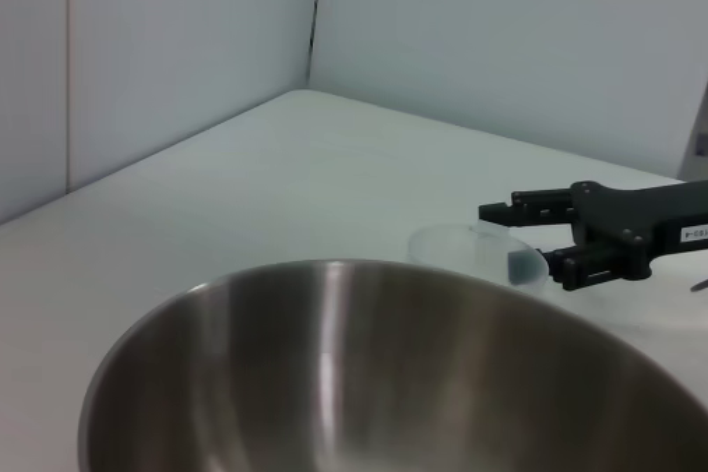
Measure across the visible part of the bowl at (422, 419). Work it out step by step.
Actual size: about 21.6 cm
Edges: (87, 396), (691, 396)
Size in pixels = 691 - 87 = 604 px
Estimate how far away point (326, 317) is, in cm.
38.3
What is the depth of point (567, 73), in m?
0.831
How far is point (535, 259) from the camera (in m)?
0.507
